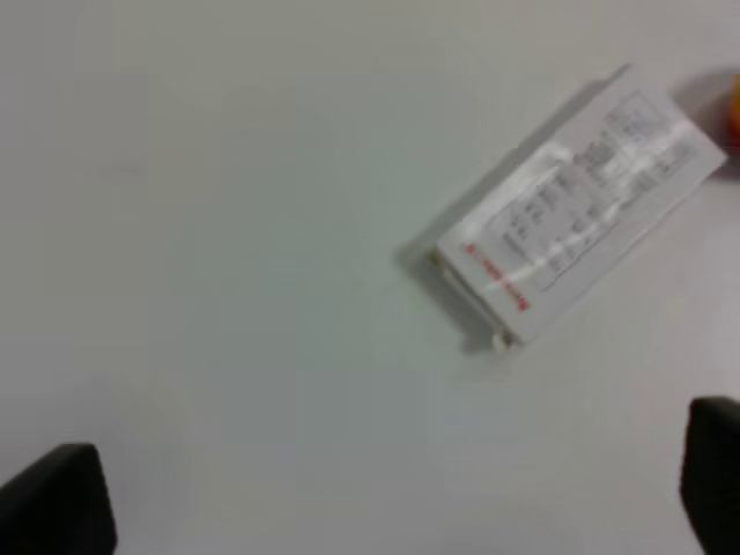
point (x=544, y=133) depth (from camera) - 41.8 centimetres
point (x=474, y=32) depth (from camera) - 43.3 centimetres
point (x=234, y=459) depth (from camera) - 39.9 centimetres
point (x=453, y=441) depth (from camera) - 39.4 centimetres
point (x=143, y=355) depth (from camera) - 41.3 centimetres
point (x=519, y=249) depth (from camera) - 38.1 centimetres
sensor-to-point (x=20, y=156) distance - 44.1 centimetres
